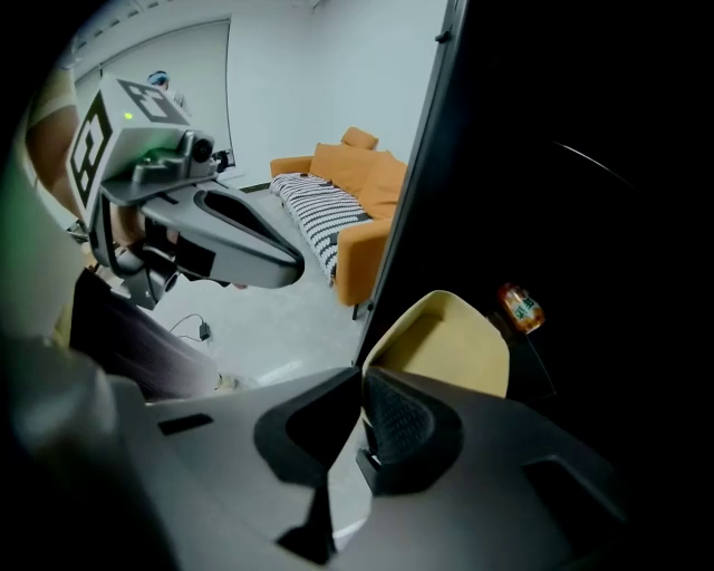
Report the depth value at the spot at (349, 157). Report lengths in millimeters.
1049
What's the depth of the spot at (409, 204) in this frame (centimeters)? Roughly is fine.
17
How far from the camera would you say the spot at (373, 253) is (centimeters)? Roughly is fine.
61
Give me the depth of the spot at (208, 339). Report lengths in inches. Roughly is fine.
28
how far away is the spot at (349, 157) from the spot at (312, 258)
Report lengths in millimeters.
792
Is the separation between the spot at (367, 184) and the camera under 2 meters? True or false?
True.
